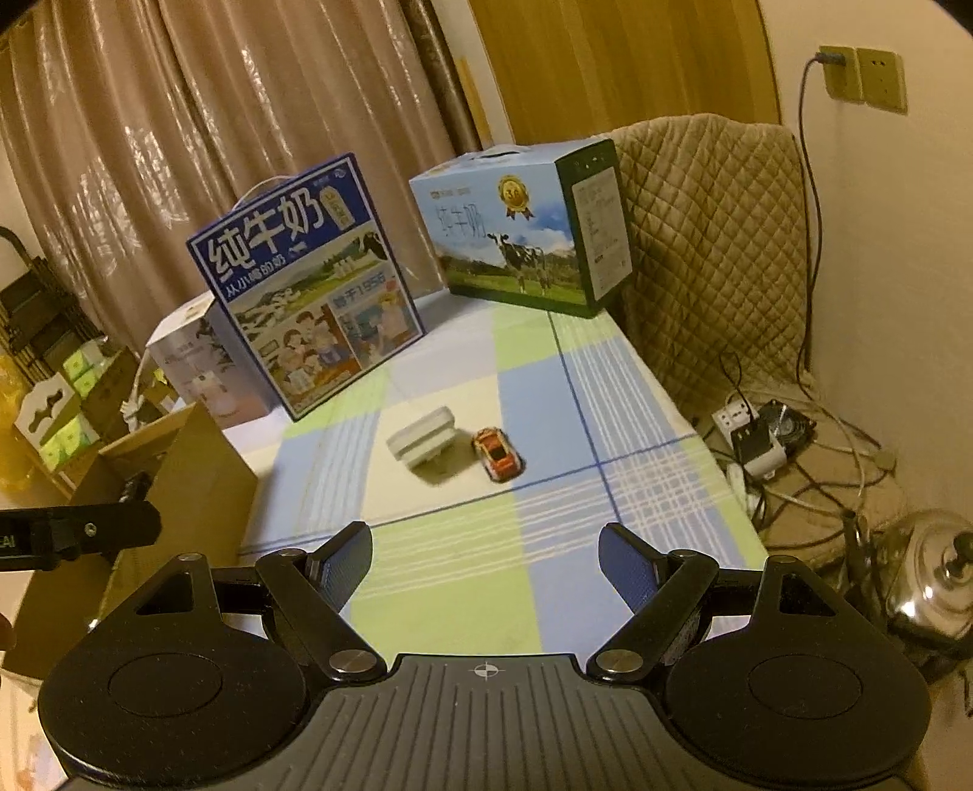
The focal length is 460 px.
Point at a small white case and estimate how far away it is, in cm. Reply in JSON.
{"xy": [422, 445], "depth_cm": 39.5}
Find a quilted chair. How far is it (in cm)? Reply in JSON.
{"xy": [712, 244], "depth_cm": 65.4}
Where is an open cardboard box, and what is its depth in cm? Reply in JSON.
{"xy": [183, 475], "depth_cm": 36.8}
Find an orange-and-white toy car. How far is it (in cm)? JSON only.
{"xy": [497, 453], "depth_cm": 39.8}
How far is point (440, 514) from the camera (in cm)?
38.8
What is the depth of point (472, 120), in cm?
121.9
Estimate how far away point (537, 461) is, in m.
0.402
